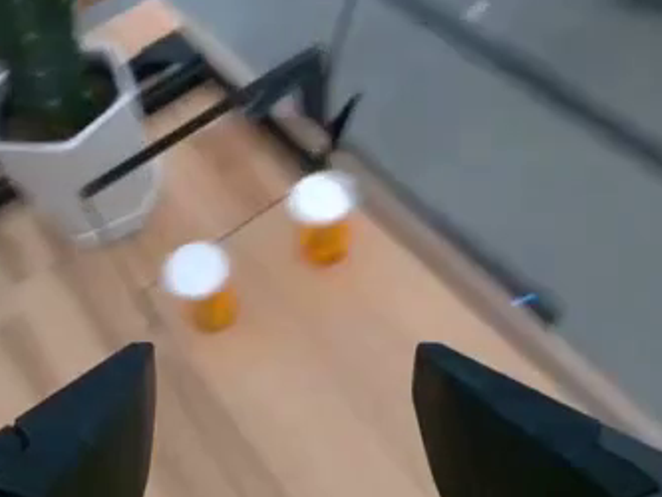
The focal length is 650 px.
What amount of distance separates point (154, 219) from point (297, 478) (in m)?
0.295

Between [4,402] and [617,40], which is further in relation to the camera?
[617,40]

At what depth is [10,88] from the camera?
1.614ft

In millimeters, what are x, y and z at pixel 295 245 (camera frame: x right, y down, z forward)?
(-32, -2, 540)

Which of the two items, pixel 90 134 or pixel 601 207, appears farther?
pixel 601 207

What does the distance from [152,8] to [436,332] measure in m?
0.555

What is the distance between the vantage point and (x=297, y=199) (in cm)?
48.1

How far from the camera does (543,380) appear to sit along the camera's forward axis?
47.4cm

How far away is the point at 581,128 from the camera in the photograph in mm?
1785

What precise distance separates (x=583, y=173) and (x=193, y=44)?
49.06 inches

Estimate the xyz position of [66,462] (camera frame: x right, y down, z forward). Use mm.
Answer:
(-27, 22, 62)

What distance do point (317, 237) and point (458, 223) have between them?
3.911ft

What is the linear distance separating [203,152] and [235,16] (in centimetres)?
162.6

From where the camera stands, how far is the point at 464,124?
1817 mm

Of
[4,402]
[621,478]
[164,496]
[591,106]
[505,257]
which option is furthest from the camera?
[591,106]

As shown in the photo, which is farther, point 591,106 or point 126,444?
point 591,106

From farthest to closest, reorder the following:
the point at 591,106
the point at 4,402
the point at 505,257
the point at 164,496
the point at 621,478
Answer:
the point at 591,106, the point at 505,257, the point at 4,402, the point at 164,496, the point at 621,478

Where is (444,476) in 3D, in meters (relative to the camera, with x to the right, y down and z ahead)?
(0.016, 0.034, 0.099)

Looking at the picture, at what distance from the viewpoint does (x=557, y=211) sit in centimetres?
164.7

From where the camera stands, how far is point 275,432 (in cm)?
45.4

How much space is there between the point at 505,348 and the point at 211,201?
0.987 ft

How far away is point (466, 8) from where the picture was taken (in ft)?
6.807

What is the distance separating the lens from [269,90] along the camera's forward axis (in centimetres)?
65.2
